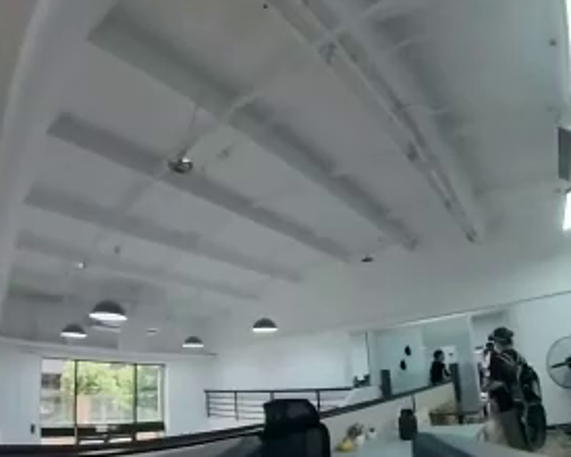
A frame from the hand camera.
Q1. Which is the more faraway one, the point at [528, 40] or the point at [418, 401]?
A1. the point at [418, 401]

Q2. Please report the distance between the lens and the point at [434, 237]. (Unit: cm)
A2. about 564 centimeters

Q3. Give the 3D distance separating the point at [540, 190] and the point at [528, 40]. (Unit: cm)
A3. about 273 centimeters

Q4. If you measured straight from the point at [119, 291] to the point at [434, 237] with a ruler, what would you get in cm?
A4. about 687 centimeters

